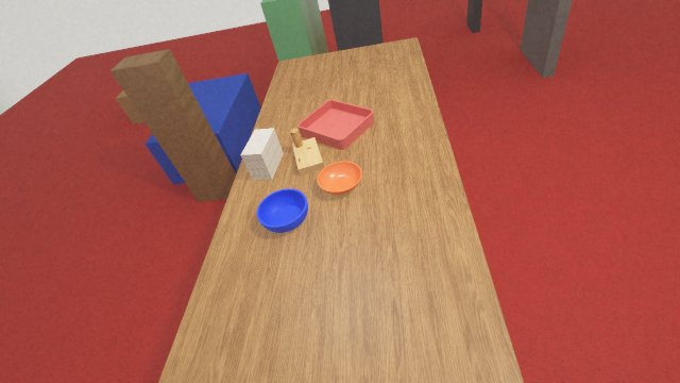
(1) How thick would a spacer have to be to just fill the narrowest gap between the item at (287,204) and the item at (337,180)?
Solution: 4.5cm
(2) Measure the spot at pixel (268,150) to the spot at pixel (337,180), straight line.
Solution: 20.3cm
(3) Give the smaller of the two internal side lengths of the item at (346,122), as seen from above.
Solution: 15.3cm
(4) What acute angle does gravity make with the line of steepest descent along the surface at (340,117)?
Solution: 90°
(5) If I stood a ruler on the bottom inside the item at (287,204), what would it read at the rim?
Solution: 3.8cm
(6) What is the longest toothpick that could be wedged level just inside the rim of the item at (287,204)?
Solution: 11.0cm
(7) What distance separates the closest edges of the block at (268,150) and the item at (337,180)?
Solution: 14.4cm
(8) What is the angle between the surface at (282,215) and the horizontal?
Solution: 1°
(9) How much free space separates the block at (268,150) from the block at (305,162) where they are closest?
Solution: 3.3cm
